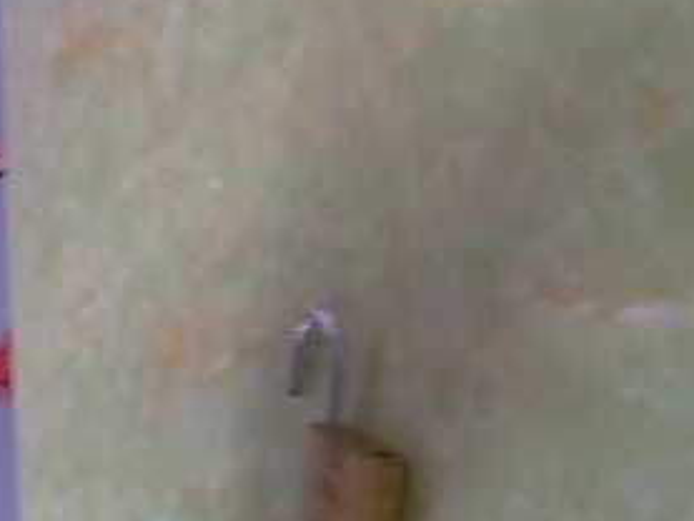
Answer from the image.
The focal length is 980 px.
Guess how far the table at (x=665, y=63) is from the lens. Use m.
0.276 m

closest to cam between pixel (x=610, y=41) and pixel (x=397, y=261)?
Pixel (x=610, y=41)

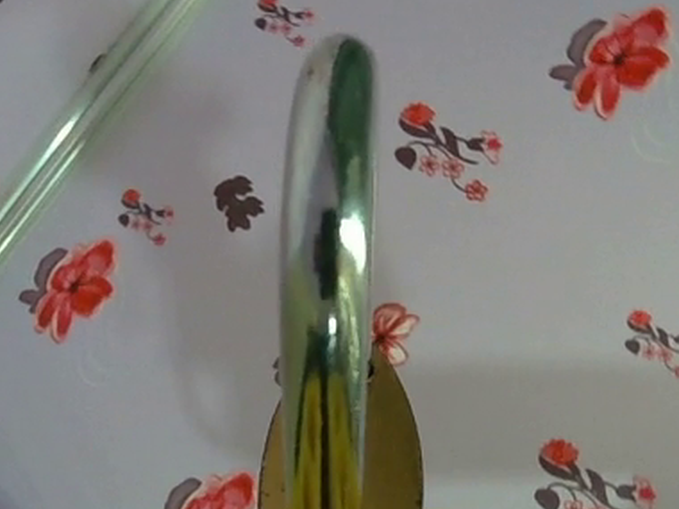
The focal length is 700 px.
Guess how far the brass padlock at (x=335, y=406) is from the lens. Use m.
0.067 m

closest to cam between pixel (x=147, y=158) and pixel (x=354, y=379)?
Pixel (x=354, y=379)

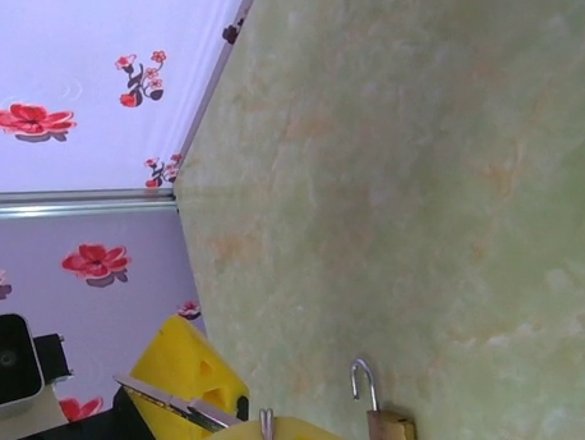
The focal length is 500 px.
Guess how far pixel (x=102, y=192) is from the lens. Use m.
0.913 m

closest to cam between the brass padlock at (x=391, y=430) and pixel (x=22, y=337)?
Pixel (x=22, y=337)

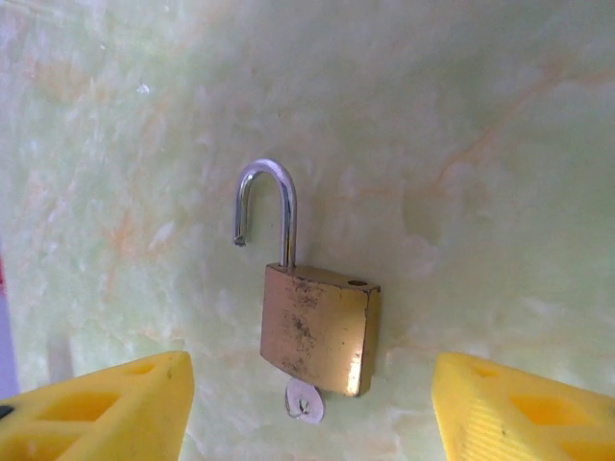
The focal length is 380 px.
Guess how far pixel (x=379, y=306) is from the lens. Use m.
0.137 m

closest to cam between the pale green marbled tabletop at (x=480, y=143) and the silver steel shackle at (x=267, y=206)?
The pale green marbled tabletop

